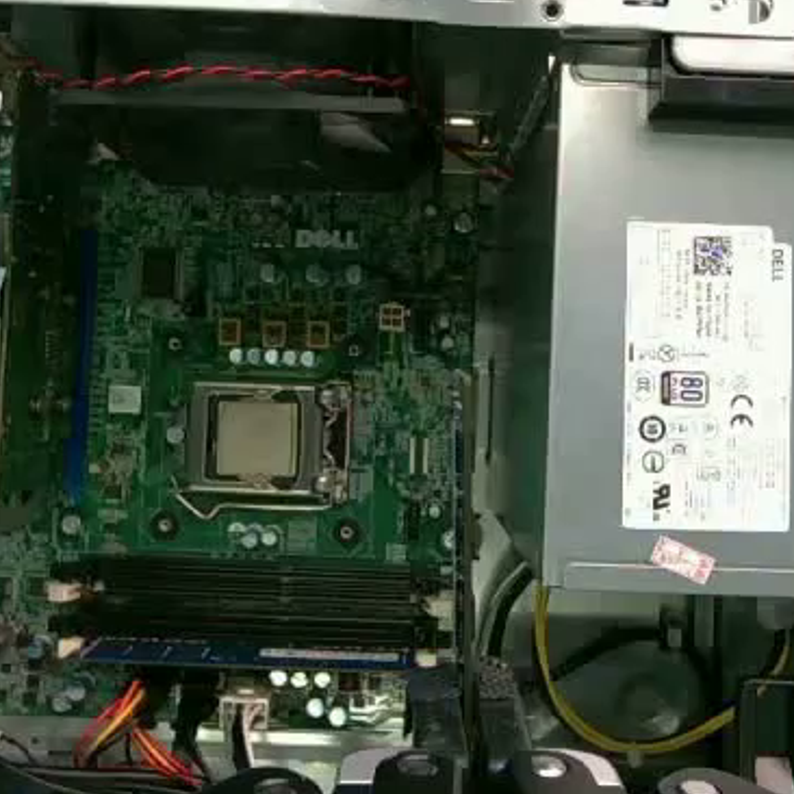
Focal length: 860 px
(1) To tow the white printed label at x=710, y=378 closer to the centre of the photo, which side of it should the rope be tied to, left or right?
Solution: Left
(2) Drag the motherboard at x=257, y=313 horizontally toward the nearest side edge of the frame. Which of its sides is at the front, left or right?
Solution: Left
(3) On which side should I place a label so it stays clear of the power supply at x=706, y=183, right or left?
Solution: Left
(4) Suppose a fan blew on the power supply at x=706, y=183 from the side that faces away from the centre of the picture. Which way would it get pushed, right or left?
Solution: Left
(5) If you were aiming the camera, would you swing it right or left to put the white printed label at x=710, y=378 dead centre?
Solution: Right
